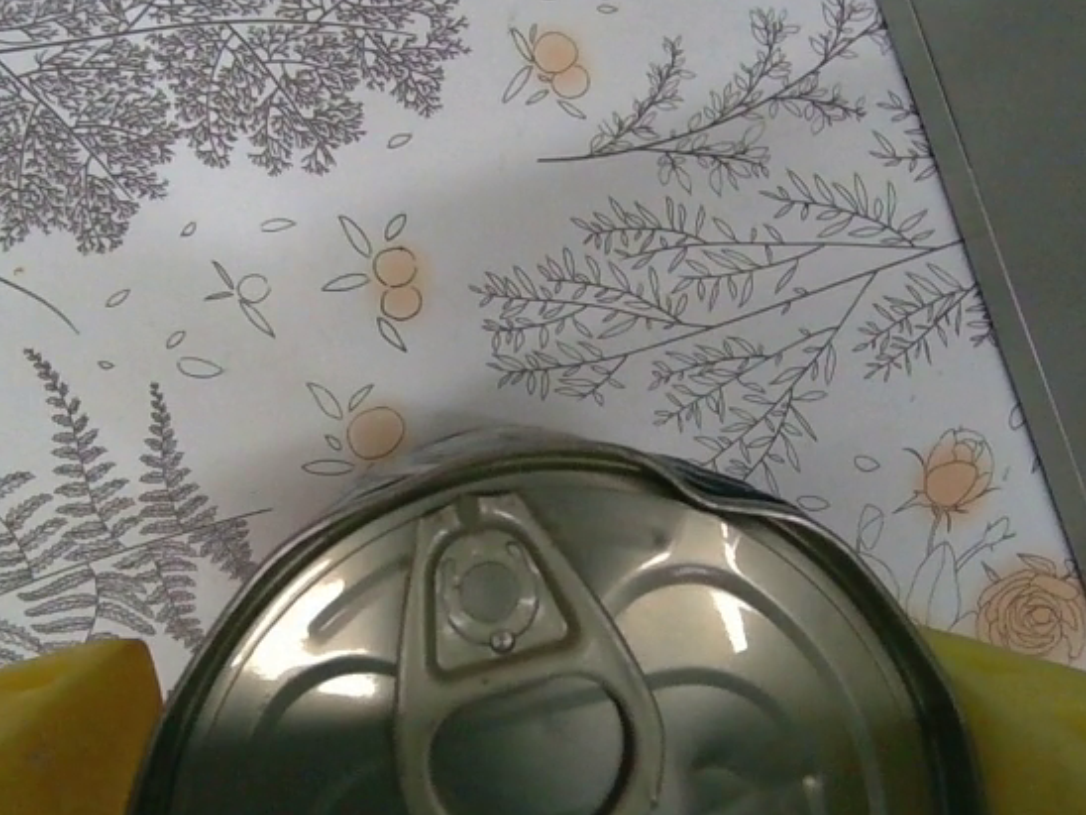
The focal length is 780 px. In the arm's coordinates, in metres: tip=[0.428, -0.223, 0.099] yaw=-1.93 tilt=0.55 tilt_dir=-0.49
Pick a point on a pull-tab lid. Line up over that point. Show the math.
Pull-tab lid: pixel (545, 687)
Spot straight below the gripper: (505, 670)
Error right in the picture ≈ 0.002 m
Error up in the picture ≈ 0.007 m (as if seen from straight overhead; perspective puts the point's pixel below the landing spot)
Picture right, in the arm's axes = (cos(yaw), sin(yaw)) = (cos(-1.93), sin(-1.93)) = (-0.352, -0.936)
Picture up, in the arm's axes = (-sin(yaw), cos(yaw)) = (0.936, -0.352)
Move = error right · picture right + error up · picture up = 0.002 · (-0.352, -0.936) + 0.007 · (0.936, -0.352) = (0.006, -0.004) m
Target = tip + move = (0.428, -0.223) + (0.006, -0.004) = (0.434, -0.227) m
Distance to move = √(0.006² + (-0.004)²) = 0.007 m
Lined up already (within 0.02 m)? 0.007 < 0.02, so yes
